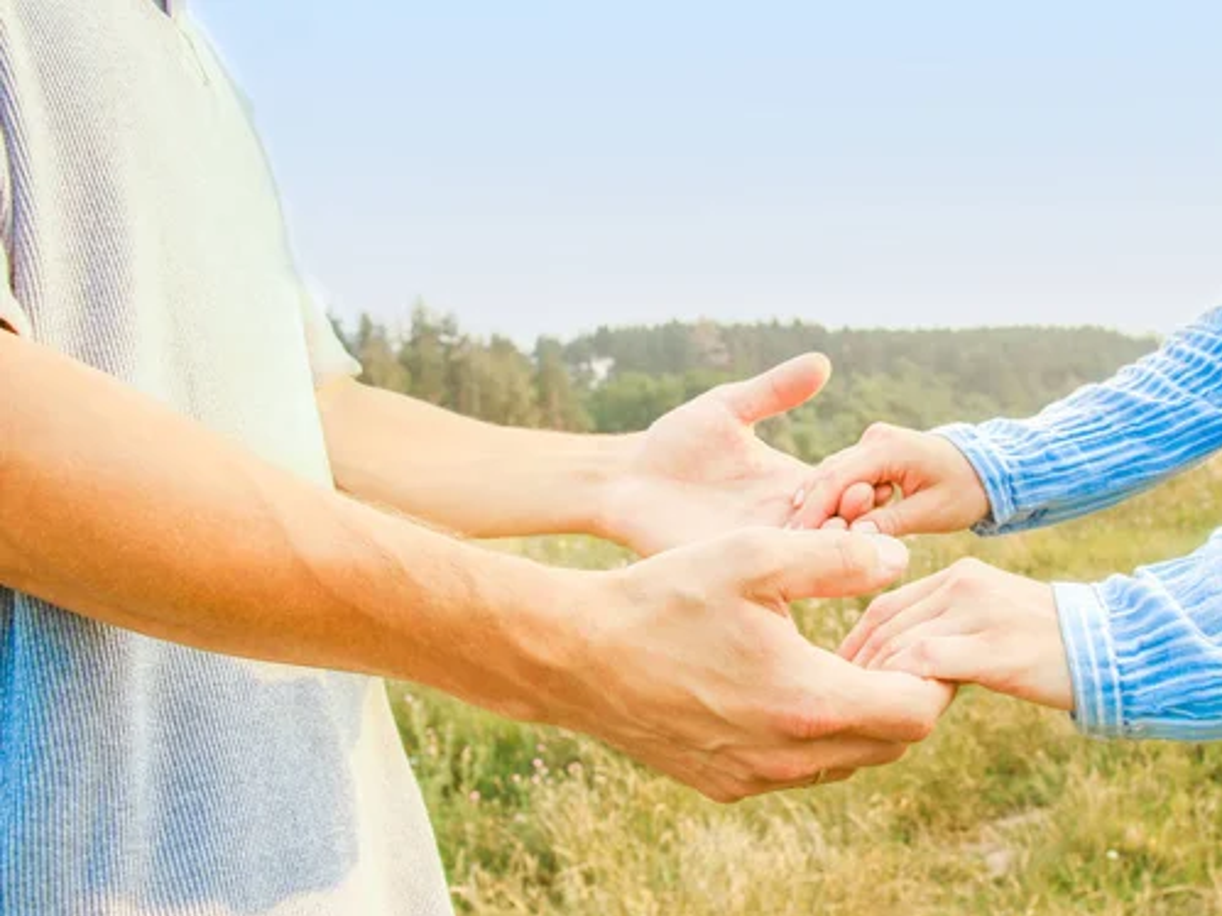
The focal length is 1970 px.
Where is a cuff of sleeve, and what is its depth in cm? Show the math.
Position in the image: (1090, 662)
Opposite edges: (1073, 586), (1108, 735)
Size in pixels = √((1108 − 1073)² + (735 − 586)²) = 153 px
Physical size ≈ 9.5 cm
Depth = focal length × physical size / size in pixels = 1970 × 9.5 / 153 = 122.3 cm
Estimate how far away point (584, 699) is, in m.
1.091
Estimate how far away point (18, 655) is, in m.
0.972
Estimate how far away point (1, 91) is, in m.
0.958
